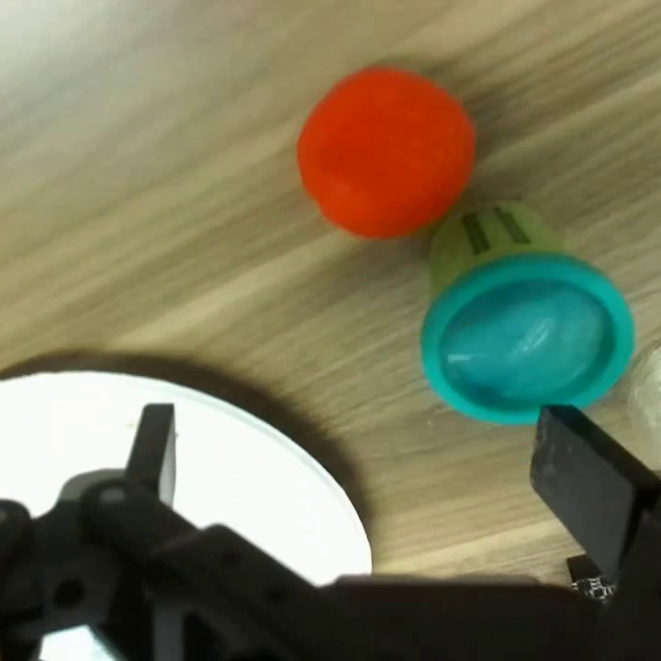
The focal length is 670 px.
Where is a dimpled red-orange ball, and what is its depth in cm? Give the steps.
Position in the image: (385, 143)
Endpoints: (337, 225), (432, 83)
Span in pixels = sqrt((432 - 337)^2 + (225 - 83)^2) = 171 px
Real span: about 4.4 cm
Depth = focal length * real span / span in pixels = 670 * 4.4 / 171 = 17.2 cm
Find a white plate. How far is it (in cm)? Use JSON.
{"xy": [33, 430], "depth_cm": 29.2}
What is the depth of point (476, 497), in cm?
28.3
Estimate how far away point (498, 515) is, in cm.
28.6
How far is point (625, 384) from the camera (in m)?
0.240
